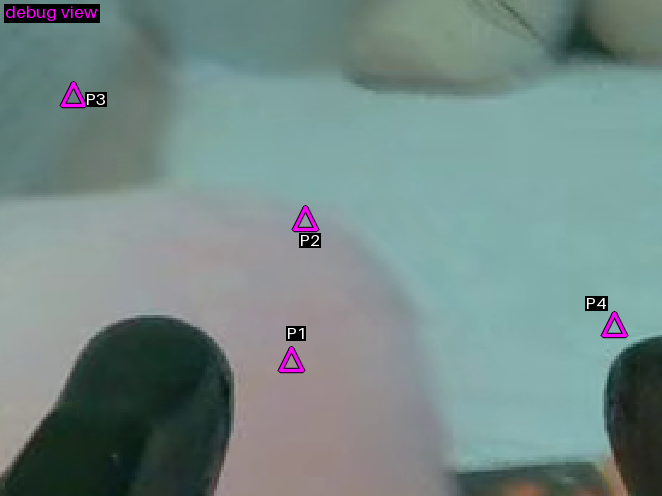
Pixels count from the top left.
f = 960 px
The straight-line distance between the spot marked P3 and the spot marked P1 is 563 millimeters.
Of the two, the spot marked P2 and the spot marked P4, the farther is the spot marked P4.
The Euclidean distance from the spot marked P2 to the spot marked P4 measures 244 millimeters.
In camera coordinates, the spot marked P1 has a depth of 299 millimeters.
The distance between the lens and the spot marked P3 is 798 millimeters.
